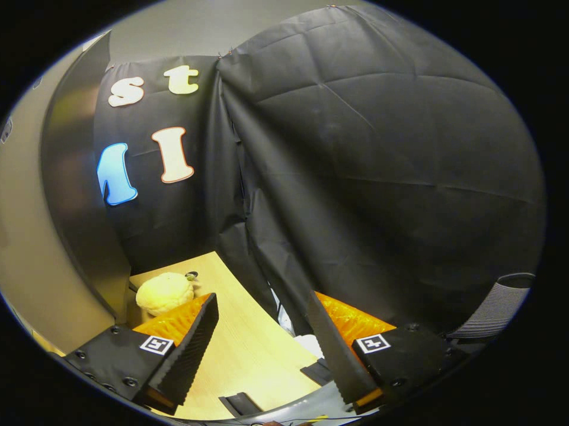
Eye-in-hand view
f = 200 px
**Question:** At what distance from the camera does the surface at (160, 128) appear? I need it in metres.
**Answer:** 0.663m

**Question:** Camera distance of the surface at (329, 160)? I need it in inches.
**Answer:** 22.8in

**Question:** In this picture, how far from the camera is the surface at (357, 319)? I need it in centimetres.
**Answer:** 9.3cm

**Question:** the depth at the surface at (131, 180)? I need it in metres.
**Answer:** 0.608m

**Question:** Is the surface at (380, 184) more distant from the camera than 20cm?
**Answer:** yes

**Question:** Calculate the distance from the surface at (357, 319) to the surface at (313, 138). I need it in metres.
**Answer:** 0.606m

